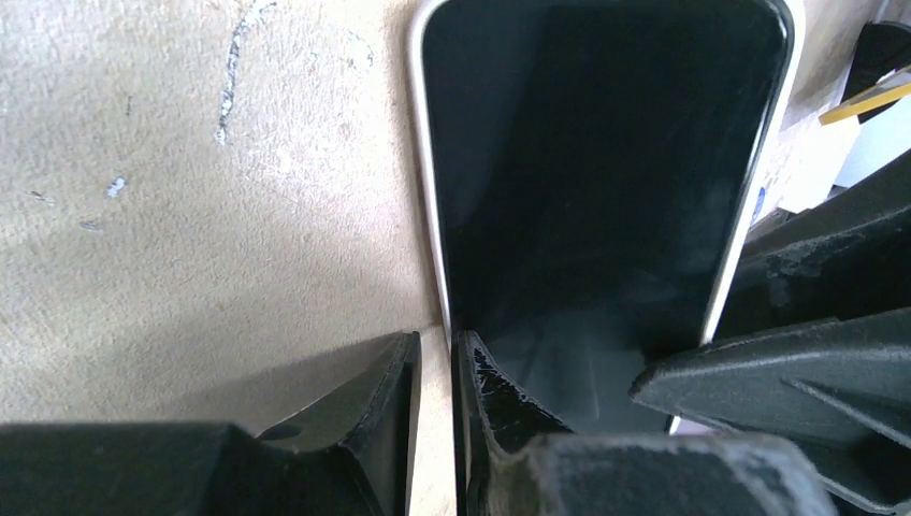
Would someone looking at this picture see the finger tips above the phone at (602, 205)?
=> No.
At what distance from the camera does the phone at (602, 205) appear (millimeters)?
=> It's roughly 130 mm from the lens.
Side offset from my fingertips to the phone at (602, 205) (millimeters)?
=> My estimate is 47 mm to the right.
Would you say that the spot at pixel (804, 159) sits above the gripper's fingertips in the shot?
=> Yes.
